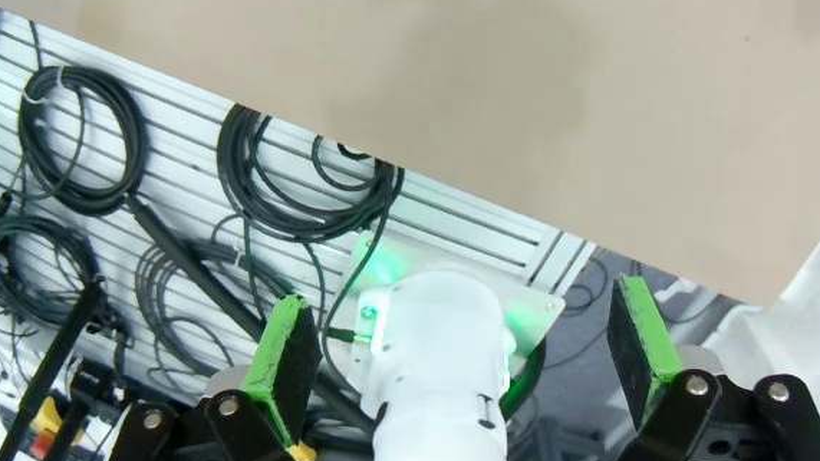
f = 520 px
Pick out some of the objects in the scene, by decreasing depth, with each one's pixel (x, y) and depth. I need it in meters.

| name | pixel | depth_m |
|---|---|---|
| coiled black cable | [154, 272] | 0.548 |
| coiled black cable | [249, 185] | 0.500 |
| coiled black cable | [82, 200] | 0.489 |

